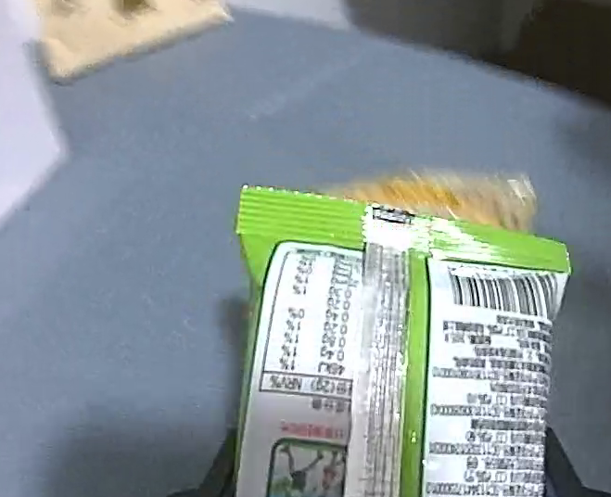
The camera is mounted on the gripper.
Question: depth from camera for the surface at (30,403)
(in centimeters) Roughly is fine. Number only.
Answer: 19

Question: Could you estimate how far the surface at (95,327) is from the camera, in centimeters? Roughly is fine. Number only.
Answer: 21

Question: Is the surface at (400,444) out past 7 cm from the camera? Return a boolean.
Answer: True

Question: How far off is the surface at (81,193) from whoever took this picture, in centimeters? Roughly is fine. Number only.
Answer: 27

